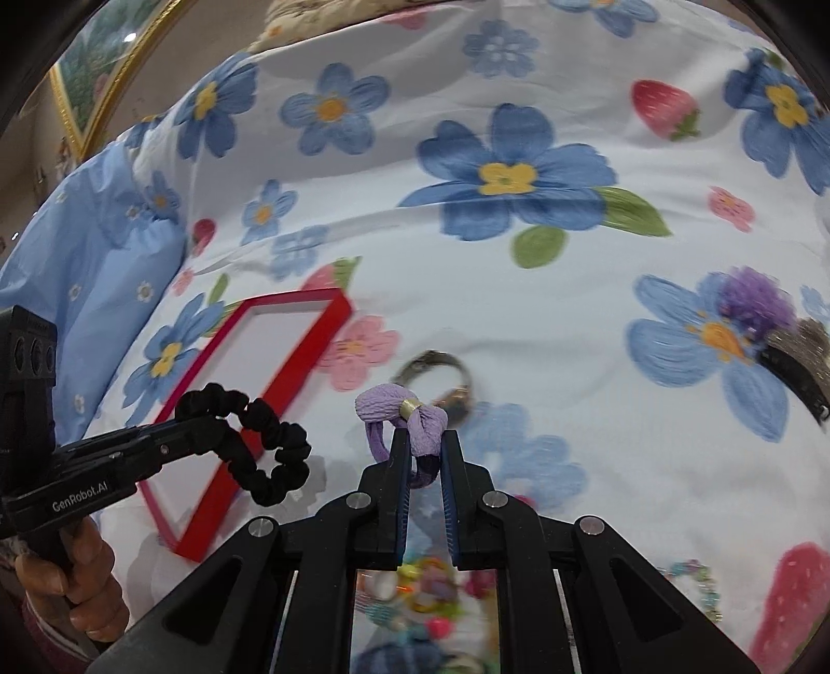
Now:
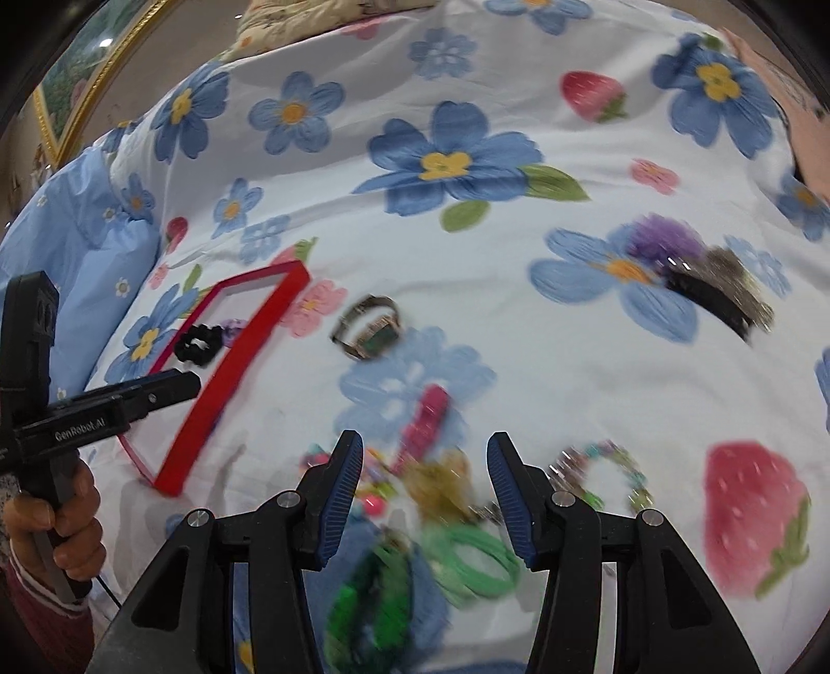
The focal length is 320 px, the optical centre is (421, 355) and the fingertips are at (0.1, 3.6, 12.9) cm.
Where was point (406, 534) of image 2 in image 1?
[475, 658]
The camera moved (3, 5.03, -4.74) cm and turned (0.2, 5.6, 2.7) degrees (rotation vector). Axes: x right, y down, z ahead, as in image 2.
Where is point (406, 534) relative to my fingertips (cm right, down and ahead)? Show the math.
Same point in image 1: (475, 658)
Lens distortion: too large to triangulate
Depth by eye ≈ 14.9 cm
Right of the camera ≈ -0.8 cm
Down from the camera ≈ 9.4 cm
From the fingertips = (right, down, depth) - fingertips = (-0.8, 9.4, 14.9) - (0.1, 3.6, 12.9) = (-0.9, 5.8, 2.0) cm
Between the fingers? no
